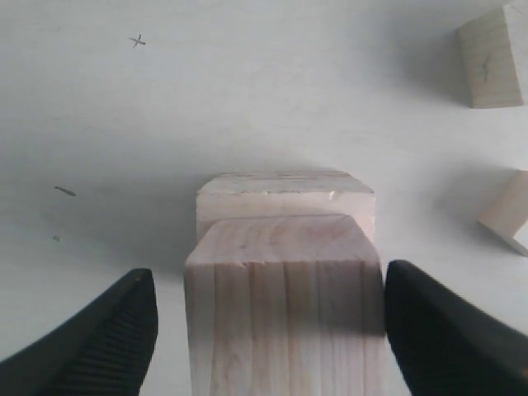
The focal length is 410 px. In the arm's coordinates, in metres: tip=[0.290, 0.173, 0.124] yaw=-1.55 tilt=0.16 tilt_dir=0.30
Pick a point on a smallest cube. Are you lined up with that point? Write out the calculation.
Smallest cube: at (506, 216)
Spot straight below the gripper: (267, 295)
Gap right in the picture ≈ 0.134 m
Gap up in the picture ≈ -0.006 m (as if seen from straight overhead; perspective puts the point's pixel above the landing spot)
Picture right, in the arm's axes = (cos(yaw), sin(yaw)) = (cos(-1.55), sin(-1.55)) = (0.021, -1.000)
Picture up, in the arm's axes = (-sin(yaw), cos(yaw)) = (1.000, 0.021)
Move = gap right · picture right + gap up · picture up = 0.134 · (0.021, -1.000) + (-0.006) · (1.000, 0.021) = (-0.003, -0.134) m
New position = tip + move = (0.290, 0.173) + (-0.003, -0.134) = (0.287, 0.039) m
Distance to move = √((-0.003)² + (-0.134)²) = 0.134 m
Lined up (within 0.02 m)? 0.134 ≥ 0.02, so no
